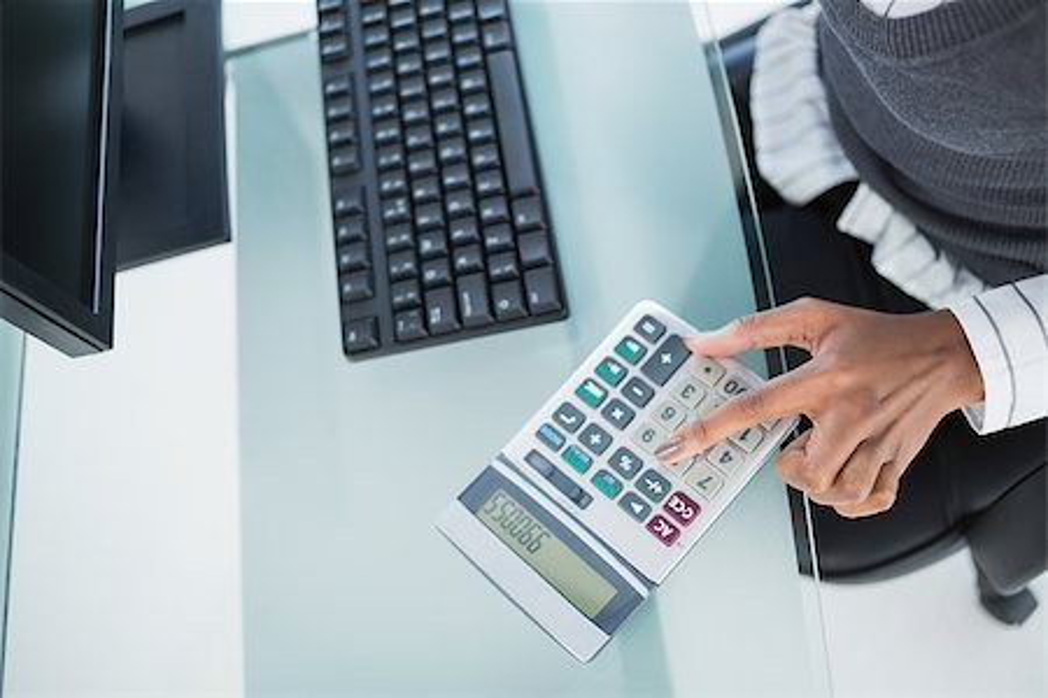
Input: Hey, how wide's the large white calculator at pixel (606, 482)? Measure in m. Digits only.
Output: 0.126
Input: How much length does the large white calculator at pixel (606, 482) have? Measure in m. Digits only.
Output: 0.187
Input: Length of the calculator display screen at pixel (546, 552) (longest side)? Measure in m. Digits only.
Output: 0.096
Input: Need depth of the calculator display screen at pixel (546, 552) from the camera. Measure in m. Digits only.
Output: 1.011
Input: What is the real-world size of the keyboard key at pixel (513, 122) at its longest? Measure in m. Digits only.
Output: 0.099
